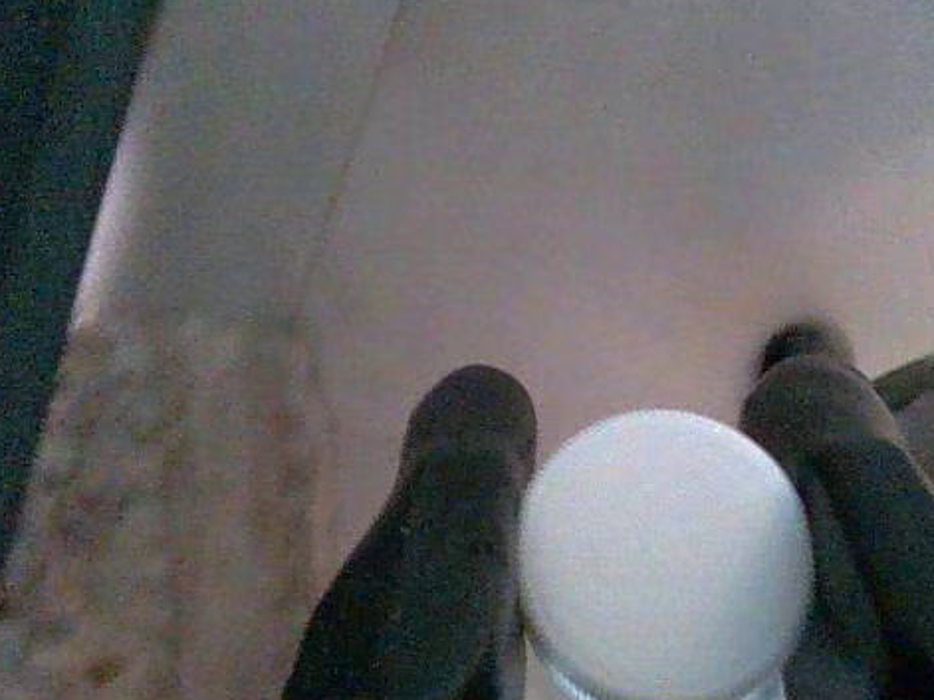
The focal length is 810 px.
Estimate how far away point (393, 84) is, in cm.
62.1
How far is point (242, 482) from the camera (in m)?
0.670
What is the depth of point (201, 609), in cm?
68.8
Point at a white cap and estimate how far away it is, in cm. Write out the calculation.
Location: (665, 558)
Edges: (520, 564), (810, 564)
Apparent size = 810 - 520 = 290 px
True size ≈ 2.6 cm
Depth = focal length · true size / apparent size = 810 · 2.6 / 290 = 7.3 cm
